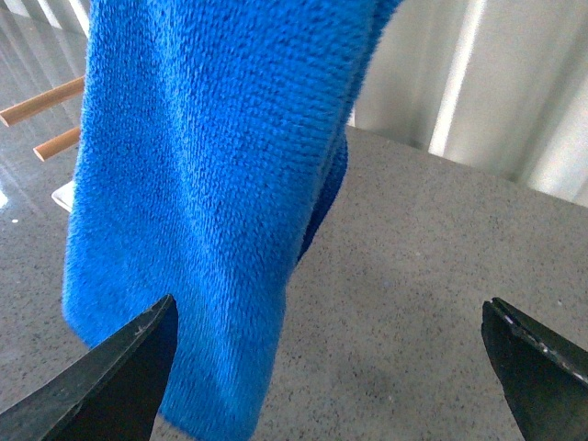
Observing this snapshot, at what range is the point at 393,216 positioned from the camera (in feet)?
1.457

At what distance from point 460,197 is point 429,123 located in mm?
135

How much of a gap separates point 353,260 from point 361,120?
274mm

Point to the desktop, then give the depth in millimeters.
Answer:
(367, 381), 306 millimeters

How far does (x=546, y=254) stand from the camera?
0.389m

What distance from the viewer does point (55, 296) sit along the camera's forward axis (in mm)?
389

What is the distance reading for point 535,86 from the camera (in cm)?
42.6

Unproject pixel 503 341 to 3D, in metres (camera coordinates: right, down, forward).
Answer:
(0.052, 0.029, 0.090)

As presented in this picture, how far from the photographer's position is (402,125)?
57.4cm

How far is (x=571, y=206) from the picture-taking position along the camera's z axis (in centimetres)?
44.0

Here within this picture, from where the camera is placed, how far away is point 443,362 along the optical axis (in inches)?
12.35

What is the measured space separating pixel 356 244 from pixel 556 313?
200mm

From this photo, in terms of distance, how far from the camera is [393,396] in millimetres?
296

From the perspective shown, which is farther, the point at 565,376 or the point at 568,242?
the point at 568,242

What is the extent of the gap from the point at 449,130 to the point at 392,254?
0.204 metres

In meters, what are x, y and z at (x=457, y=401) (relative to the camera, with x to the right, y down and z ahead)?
(0.131, 0.142, 0.291)

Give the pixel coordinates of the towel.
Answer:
[201, 185]

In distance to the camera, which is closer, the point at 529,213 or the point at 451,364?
the point at 451,364

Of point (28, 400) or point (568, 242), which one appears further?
point (568, 242)
